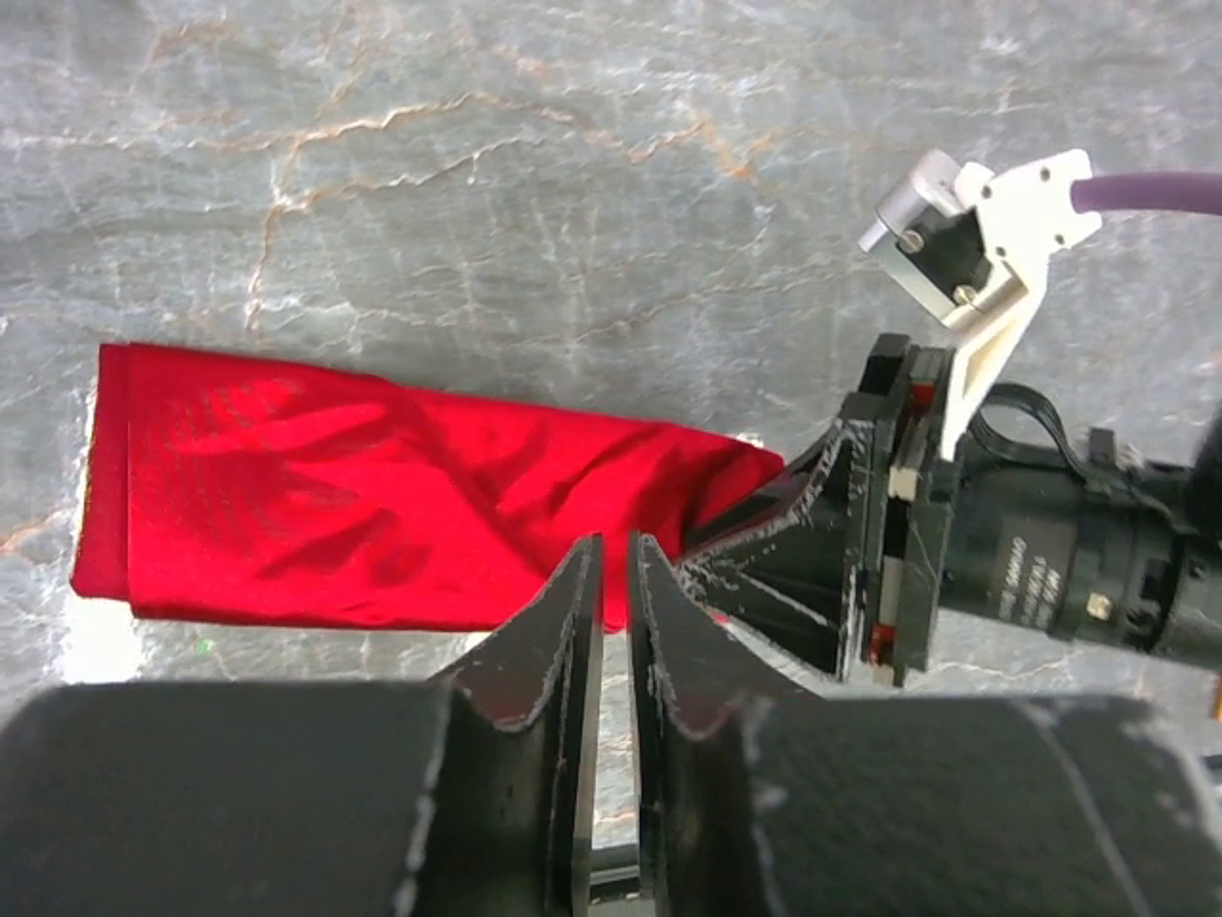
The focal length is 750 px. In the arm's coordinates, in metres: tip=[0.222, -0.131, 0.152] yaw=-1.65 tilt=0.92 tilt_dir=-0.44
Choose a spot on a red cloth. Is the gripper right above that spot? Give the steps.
Red cloth: at (264, 491)
Where the gripper would land: (460, 501)
Error right in the picture ≈ -0.065 m
Error up in the picture ≈ 0.005 m
Picture right, in the arm's axes = (cos(yaw), sin(yaw)) = (cos(-1.65), sin(-1.65)) = (-0.079, -0.997)
Picture up, in the arm's axes = (-sin(yaw), cos(yaw)) = (0.997, -0.079)
Move = error right × picture right + error up × picture up = -0.065 × (-0.079, -0.997) + 0.005 × (0.997, -0.079) = (0.010, 0.064) m
Goal = tip + move = (0.222, -0.131) + (0.010, 0.064) = (0.232, -0.067) m
Length of the move = √(0.010² + 0.064²) = 0.065 m
Lined up (within 0.02 m)? 0.065 ≥ 0.02, so no
